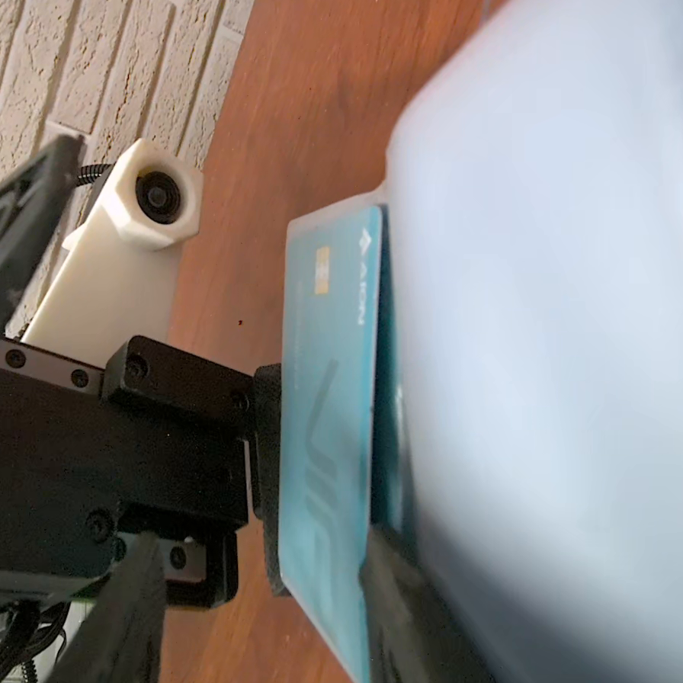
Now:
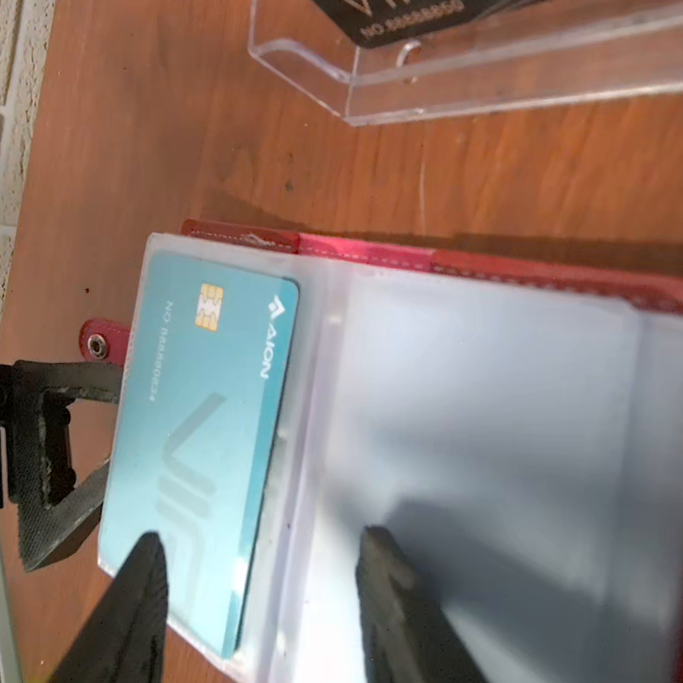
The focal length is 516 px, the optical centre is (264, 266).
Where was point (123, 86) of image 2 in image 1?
[297, 134]
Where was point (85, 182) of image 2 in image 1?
[248, 224]
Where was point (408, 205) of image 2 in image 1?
hidden
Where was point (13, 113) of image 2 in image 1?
hidden
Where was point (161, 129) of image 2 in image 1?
[336, 165]
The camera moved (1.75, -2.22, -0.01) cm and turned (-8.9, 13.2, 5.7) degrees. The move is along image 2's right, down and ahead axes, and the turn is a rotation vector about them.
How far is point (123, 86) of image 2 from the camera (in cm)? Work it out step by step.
Same point in image 1: (297, 134)
Lens distortion: small, but non-square pixels can throw off triangulation
Depth by eye ≈ 26.4 cm
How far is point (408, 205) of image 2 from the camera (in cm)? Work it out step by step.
Same point in image 1: hidden, so can't triangulate
Depth by eye ≈ 10.6 cm
